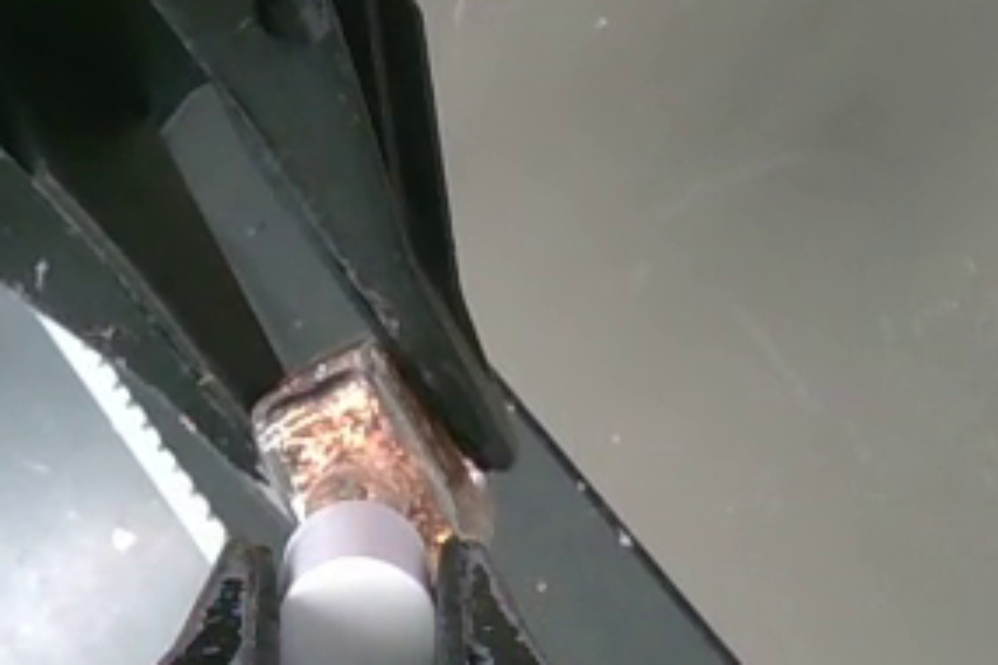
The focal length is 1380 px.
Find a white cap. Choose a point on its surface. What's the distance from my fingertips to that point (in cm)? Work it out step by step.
Where the fingertips would meet: pixel (374, 565), depth ≈ 14.9 cm
White cap: pixel (358, 603), depth ≈ 12.5 cm
Forward = object depth − fingertip depth = 12.5 − 14.9 = -2.4 cm
Right of the fingertips ≈ -0.1 cm
Down from the fingertips ≈ 0.0 cm
Straight-line distance = √(forward² + right² + down²) = √((-2.4)² + (-0.1)² + 0.0²) = 2.4 cm
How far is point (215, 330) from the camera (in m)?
0.196
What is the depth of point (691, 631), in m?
0.418
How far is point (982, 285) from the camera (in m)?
0.378
